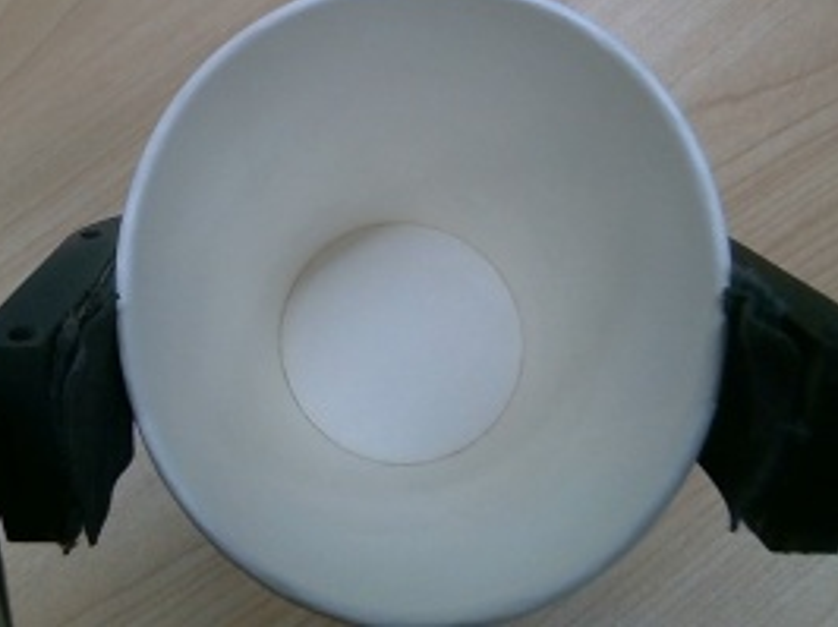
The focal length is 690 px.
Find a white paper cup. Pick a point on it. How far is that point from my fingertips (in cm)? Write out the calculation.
Where the fingertips would meet: pixel (381, 260), depth ≈ 11.2 cm
White paper cup: pixel (407, 329), depth ≈ 14.7 cm
Forward = object depth - fingertip depth = 14.7 - 11.2 = 3.5 cm
Right of the fingertips ≈ 0.9 cm
Down from the fingertips ≈ 1.5 cm
Straight-line distance = √(forward² + right² + down²) = √(3.5² + 0.9² + 1.5²) = 3.9 cm
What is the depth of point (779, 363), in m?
0.072
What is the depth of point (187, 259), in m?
0.093
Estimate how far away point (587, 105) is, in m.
0.090
